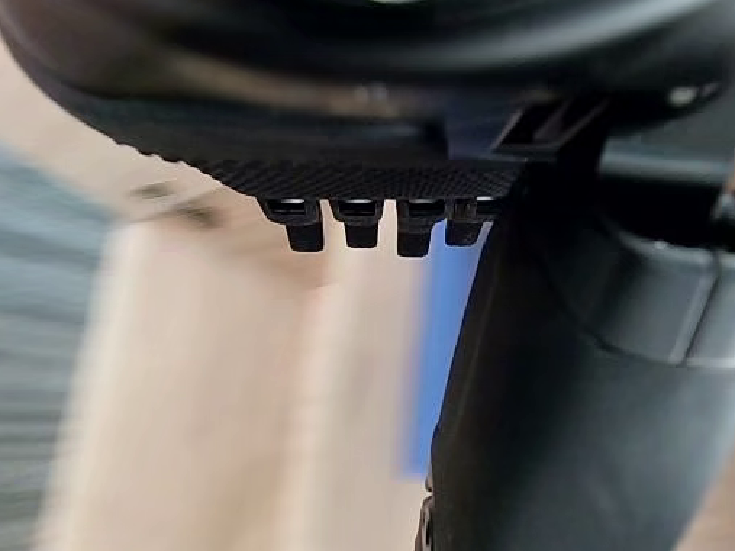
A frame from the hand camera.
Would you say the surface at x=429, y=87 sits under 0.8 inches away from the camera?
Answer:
nope
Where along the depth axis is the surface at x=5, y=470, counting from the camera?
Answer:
about 21.1 inches
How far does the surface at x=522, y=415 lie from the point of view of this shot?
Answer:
about 2.0 inches
